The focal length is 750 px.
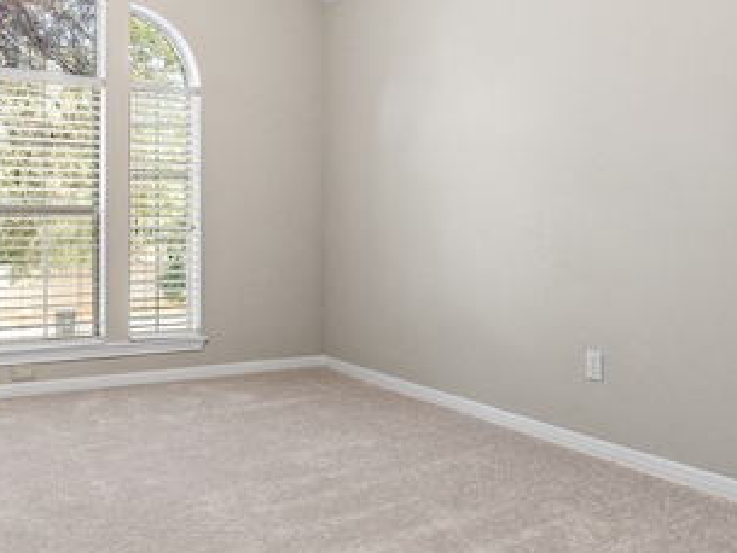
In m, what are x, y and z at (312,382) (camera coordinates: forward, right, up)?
(4.79, -0.37, -0.66)

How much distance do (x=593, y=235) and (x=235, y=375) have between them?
2.43 metres

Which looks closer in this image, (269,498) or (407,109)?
(269,498)

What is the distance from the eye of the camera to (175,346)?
464 centimetres

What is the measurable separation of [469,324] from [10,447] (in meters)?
2.38

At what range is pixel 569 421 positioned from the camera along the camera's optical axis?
366 centimetres

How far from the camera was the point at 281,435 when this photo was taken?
3608mm

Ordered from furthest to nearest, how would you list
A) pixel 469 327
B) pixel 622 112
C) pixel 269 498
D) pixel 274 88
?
pixel 274 88
pixel 469 327
pixel 622 112
pixel 269 498

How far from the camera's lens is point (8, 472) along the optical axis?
114 inches

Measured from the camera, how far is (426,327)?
4.44 meters

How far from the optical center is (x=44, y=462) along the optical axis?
3.04m

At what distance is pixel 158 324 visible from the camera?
4.67 metres

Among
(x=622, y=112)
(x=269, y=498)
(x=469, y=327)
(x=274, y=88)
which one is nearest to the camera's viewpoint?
(x=269, y=498)

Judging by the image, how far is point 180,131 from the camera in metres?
4.67

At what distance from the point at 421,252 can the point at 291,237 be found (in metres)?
1.05

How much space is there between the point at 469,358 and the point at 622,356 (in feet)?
2.97

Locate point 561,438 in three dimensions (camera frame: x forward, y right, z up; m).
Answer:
(3.68, 0.85, -0.73)

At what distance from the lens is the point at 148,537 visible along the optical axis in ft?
7.81

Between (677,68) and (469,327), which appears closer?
(677,68)

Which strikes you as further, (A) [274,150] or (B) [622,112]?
(A) [274,150]

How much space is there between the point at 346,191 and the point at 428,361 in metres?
1.28

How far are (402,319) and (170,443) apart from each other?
67.6 inches

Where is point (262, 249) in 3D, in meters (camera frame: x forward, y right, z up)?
(4.97, -0.72, 0.18)
